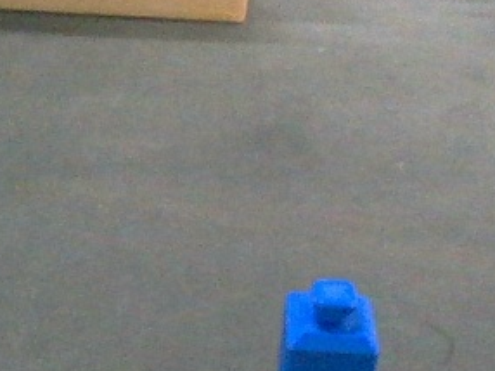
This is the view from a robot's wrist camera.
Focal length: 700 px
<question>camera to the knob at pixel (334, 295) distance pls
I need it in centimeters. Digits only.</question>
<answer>34.4</answer>
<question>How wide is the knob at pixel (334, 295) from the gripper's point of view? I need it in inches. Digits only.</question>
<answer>0.8</answer>
